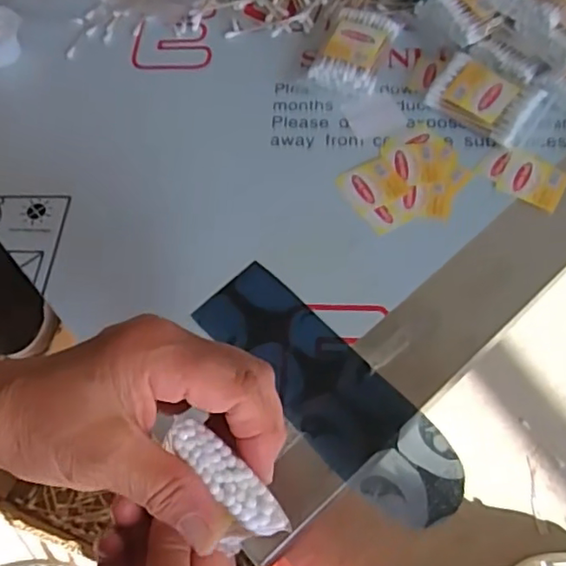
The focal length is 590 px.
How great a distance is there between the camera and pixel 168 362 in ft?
0.74

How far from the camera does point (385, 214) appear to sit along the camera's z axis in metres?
0.42

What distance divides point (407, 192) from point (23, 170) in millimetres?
371

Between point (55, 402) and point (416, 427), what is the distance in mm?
209

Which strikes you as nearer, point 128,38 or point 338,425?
point 338,425

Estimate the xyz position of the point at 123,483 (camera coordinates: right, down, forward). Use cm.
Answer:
(-6.0, 7.5, 22.2)

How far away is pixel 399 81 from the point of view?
0.48m

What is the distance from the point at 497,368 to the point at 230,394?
68.1 centimetres

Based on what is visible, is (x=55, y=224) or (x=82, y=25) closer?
(x=55, y=224)

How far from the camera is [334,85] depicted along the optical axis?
470 mm

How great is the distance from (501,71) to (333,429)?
31.0cm

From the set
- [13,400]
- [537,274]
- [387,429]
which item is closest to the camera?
[13,400]

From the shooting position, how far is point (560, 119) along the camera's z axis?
0.46 meters

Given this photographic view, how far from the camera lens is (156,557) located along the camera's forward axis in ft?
0.92

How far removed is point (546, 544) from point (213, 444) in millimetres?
648

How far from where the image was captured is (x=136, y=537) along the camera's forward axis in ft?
1.05

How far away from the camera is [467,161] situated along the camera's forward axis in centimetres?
44.3

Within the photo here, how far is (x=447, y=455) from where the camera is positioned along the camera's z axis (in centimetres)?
33.9

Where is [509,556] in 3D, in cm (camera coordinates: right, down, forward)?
(27.4, 33.2, 71.7)

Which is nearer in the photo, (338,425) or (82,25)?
(338,425)

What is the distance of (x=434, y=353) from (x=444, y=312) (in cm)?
3.1

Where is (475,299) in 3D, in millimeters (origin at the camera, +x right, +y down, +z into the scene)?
(126, 11, 388)

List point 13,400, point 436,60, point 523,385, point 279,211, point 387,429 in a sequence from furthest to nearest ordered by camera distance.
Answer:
1. point 523,385
2. point 279,211
3. point 436,60
4. point 387,429
5. point 13,400
